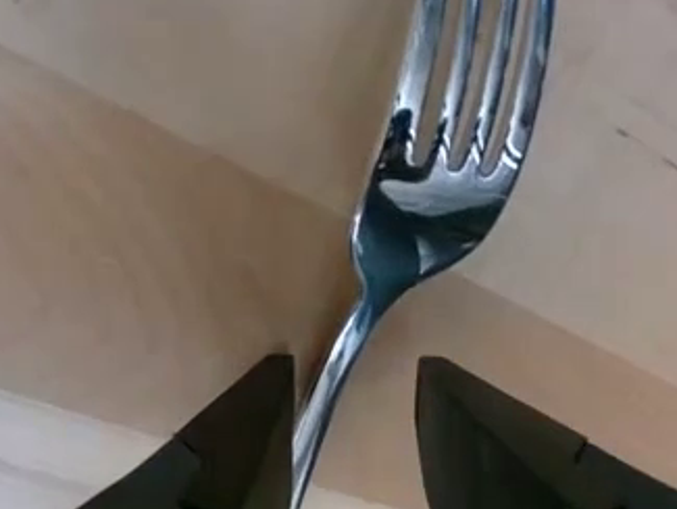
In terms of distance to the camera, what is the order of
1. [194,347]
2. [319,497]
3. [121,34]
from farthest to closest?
[319,497] → [194,347] → [121,34]

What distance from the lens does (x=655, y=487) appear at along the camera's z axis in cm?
6.6

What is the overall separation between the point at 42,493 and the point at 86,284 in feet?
0.131

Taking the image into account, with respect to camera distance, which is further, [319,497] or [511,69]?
[319,497]

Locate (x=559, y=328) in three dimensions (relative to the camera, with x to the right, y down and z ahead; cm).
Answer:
(3.8, 1.3, 12.1)

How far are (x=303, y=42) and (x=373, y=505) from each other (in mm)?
87

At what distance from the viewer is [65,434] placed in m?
0.101

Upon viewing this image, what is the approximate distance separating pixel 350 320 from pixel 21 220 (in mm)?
50

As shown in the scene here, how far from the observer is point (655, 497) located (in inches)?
2.53

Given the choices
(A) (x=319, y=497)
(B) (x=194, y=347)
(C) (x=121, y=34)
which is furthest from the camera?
(A) (x=319, y=497)

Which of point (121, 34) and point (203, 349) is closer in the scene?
point (121, 34)

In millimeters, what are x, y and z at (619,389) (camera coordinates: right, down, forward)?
(53, 26, 133)

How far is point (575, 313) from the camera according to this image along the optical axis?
120mm

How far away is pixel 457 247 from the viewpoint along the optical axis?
3.97 inches

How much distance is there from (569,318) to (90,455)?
84 mm

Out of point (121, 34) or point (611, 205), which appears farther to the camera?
point (611, 205)

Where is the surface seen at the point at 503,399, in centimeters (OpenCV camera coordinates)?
(2.1, 1.9, 8.9)

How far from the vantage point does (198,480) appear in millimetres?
63

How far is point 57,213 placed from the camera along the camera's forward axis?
3.37 inches

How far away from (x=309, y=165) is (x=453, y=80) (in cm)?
2.2

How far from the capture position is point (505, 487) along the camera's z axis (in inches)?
2.84

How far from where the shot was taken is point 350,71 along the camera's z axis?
0.089m
